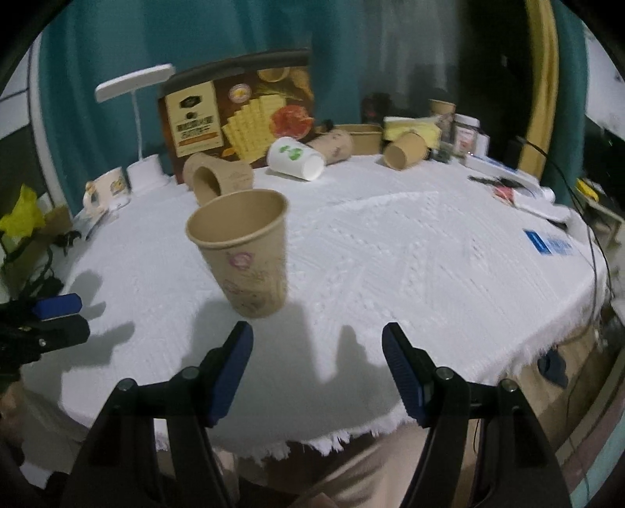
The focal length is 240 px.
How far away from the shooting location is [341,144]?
0.42 metres

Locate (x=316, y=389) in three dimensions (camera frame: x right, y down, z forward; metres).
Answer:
(0.001, 0.083, 0.142)

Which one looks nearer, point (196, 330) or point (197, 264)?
point (196, 330)

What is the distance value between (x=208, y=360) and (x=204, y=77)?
0.51 metres

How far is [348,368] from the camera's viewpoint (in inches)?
5.99

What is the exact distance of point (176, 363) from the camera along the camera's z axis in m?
0.15

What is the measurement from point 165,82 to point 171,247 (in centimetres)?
37.7

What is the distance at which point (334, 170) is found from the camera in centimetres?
42.6

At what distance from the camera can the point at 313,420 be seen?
0.13m

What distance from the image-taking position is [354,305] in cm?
19.3

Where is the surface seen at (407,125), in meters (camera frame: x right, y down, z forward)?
(0.199, -0.295, 0.431)

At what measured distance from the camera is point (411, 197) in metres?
0.33

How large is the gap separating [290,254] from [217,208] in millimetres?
96

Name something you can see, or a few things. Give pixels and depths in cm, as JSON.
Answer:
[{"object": "brown paper cup", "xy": [244, 250], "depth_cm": 13.6}, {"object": "cracker box", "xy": [238, 117], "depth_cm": 40.5}]

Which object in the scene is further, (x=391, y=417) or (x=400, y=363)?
(x=391, y=417)

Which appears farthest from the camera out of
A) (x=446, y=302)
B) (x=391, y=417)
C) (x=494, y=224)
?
(x=494, y=224)

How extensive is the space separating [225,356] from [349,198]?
0.29 metres

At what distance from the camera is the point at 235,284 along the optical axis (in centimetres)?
15.9
